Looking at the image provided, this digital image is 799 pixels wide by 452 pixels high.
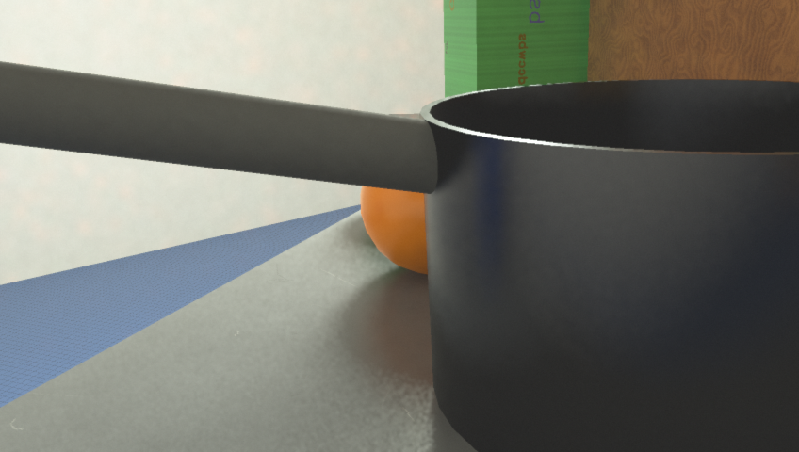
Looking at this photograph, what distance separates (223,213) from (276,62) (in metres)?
0.721

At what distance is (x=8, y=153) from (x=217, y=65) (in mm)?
918

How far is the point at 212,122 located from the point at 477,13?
328 millimetres

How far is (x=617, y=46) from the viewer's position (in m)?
0.492

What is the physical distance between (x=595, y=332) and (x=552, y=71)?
0.370m

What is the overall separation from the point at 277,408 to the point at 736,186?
0.532 feet

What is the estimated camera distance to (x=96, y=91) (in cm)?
21.2

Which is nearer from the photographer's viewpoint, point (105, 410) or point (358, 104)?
point (105, 410)

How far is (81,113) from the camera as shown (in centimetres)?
21.0

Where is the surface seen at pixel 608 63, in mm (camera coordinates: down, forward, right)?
(-103, 507, 132)

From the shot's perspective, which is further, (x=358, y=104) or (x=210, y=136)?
(x=358, y=104)

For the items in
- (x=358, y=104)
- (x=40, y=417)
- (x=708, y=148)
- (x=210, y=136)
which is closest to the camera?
(x=210, y=136)

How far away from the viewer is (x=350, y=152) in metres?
0.225

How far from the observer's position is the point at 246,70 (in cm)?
352.2

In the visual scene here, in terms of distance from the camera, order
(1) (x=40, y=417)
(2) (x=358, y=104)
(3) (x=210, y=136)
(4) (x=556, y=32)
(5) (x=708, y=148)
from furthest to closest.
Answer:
(2) (x=358, y=104) > (4) (x=556, y=32) > (5) (x=708, y=148) > (1) (x=40, y=417) > (3) (x=210, y=136)

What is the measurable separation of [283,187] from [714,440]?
363.0 centimetres

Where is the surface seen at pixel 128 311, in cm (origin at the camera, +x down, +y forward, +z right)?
(29.1, 272.2, -92.3)

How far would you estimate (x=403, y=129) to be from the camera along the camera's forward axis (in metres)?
0.229

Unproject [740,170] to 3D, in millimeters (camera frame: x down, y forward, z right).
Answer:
(-12, 172, 73)

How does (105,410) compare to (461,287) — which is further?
(105,410)

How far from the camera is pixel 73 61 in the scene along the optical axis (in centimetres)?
304.5

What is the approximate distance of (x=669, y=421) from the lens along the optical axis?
0.193 metres

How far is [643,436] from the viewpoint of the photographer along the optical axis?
7.75 inches
